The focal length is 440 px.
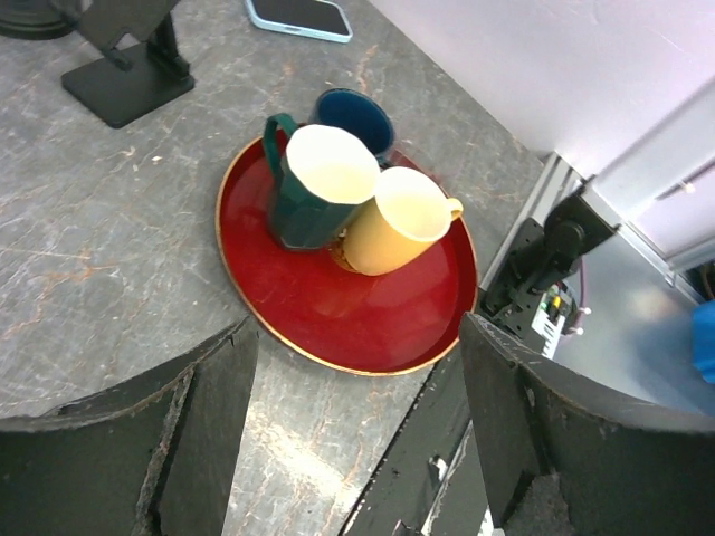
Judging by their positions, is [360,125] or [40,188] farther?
[360,125]

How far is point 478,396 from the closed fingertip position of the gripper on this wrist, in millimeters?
46

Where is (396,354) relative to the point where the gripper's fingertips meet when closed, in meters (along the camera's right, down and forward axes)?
(0.034, 0.068, 0.297)

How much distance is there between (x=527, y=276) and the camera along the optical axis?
55.2 centimetres

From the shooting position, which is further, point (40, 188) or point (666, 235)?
point (666, 235)

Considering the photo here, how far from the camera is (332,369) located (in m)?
0.414

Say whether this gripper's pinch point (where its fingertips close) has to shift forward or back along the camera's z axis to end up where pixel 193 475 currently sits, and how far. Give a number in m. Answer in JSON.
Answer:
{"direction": "back", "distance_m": 0.056}

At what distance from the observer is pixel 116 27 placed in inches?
14.33

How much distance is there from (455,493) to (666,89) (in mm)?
639

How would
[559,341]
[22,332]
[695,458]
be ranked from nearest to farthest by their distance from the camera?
[695,458] < [22,332] < [559,341]

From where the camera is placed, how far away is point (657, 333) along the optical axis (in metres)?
0.673

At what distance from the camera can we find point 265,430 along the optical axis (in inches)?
14.33

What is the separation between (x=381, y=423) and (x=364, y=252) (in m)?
0.164

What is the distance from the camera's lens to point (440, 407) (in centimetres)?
44.7

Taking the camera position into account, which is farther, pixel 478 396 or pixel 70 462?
pixel 478 396

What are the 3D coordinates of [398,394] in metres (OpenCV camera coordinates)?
(0.034, 0.124, 0.434)

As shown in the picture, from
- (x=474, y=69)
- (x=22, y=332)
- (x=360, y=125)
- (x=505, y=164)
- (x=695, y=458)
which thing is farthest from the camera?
(x=474, y=69)

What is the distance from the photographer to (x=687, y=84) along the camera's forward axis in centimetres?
62.3

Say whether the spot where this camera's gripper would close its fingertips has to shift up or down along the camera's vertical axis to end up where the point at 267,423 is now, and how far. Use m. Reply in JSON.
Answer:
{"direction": "down", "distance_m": 0.111}

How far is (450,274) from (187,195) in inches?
12.09

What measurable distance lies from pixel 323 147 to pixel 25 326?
0.266 metres

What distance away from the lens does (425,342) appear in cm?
46.8

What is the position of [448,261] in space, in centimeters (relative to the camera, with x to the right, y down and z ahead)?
(10.4, -1.0, 53.8)

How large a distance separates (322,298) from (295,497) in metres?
0.179

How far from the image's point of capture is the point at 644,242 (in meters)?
0.763

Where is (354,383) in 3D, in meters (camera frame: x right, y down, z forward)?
(-0.009, 0.109, 0.418)

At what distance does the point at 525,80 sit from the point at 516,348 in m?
0.731
